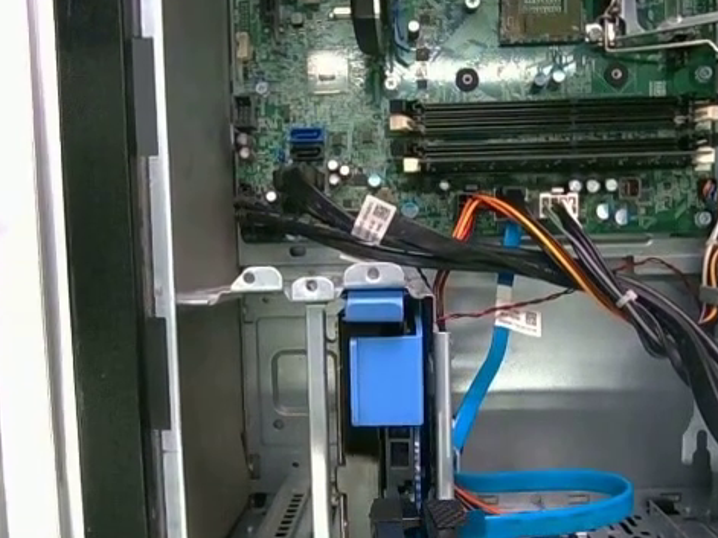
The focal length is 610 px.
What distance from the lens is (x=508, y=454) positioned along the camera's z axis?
332 millimetres

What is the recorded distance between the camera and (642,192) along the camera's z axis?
11.98 inches

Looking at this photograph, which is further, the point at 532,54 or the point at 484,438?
the point at 484,438

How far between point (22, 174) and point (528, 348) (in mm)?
301

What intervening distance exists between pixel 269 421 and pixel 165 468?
166 mm

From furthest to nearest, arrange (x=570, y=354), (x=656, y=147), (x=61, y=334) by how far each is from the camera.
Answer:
(x=61, y=334), (x=570, y=354), (x=656, y=147)

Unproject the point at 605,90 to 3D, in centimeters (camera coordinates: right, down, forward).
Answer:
(12.5, -9.0, 30.6)

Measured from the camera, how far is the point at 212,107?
0.276 metres

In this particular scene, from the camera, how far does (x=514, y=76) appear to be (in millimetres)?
309

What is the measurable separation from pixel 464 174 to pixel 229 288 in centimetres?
16.2

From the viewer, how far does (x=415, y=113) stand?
0.299 metres

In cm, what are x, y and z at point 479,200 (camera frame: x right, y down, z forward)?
(5.6, -3.2, 28.1)

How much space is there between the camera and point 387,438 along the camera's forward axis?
0.180m

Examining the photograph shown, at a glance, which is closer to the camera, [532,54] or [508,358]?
[532,54]

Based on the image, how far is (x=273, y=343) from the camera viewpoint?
0.334m

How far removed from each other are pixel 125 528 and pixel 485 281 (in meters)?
0.176

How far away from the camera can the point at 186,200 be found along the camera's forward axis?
236 mm

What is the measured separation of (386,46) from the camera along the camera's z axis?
299mm

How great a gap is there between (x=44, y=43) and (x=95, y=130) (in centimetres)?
22.9

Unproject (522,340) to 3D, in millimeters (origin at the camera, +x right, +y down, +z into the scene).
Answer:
(90, 39, 330)

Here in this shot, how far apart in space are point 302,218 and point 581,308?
0.538 feet

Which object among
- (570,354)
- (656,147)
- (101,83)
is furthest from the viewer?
(570,354)

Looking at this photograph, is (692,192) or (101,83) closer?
(101,83)
